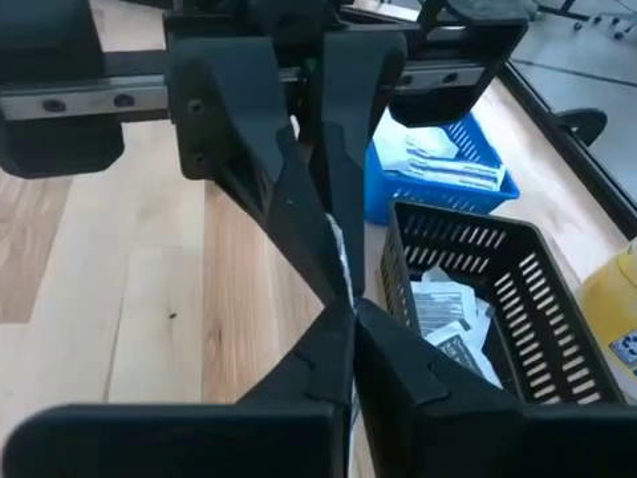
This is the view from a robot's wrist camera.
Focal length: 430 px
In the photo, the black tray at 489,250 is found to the right of the gripper.
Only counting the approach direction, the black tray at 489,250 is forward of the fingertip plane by 0.18 m.
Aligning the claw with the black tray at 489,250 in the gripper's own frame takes 0.11 m right and 0.06 m down.
